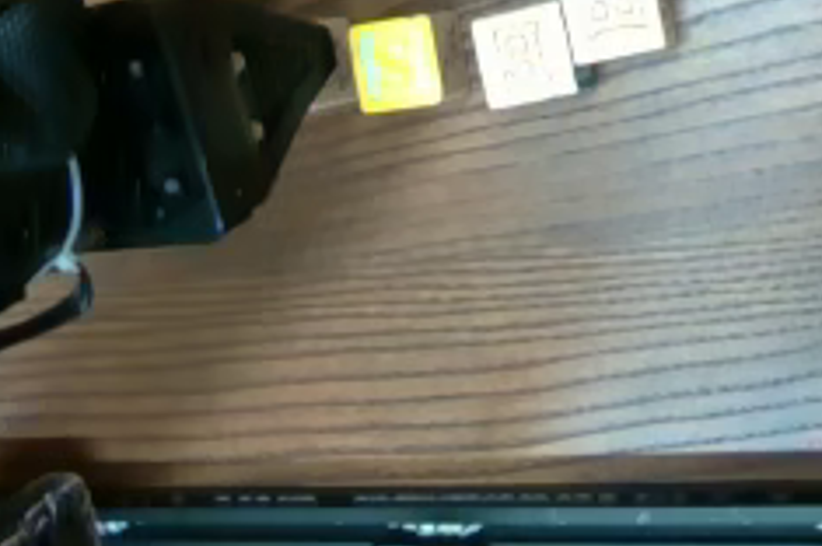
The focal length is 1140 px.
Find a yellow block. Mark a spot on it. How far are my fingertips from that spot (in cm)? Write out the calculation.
Where the fingertips would meet: at (474, 542), depth ≈ 9.5 cm
Yellow block: at (390, 43), depth ≈ 38.1 cm
Ahead = object depth - fingertip depth = 38.1 - 9.5 = 28.6 cm
Right of the fingertips ≈ -2.9 cm
Down from the fingertips ≈ -6.2 cm
Straight-line distance = √(ahead² + right² + down²) = √(28.6² + (-2.9)² + (-6.2)²) = 29.4 cm
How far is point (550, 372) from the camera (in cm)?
40.7
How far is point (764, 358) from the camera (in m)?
0.383
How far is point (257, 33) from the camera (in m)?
0.335
